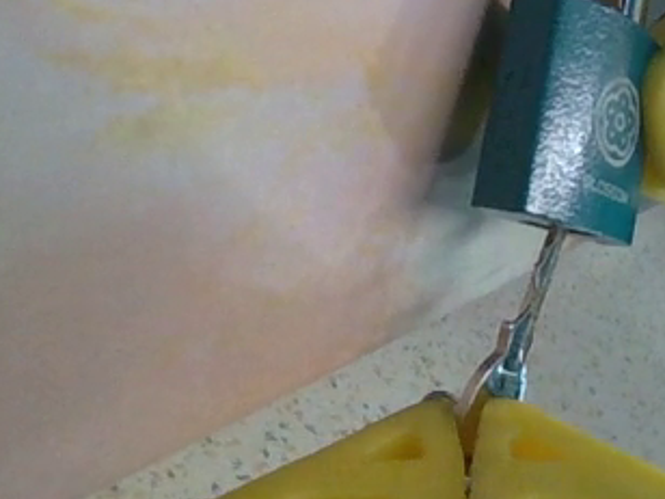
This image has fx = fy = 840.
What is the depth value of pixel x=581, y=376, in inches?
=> approximately 14.4 inches
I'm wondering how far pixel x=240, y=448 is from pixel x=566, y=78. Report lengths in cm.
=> approximately 16.2 centimeters
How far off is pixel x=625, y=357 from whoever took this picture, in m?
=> approximately 0.406 meters
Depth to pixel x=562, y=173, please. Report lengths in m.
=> approximately 0.092 meters
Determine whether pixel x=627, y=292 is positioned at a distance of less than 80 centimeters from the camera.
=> yes
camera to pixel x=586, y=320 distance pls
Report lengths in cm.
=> approximately 39.7 centimeters
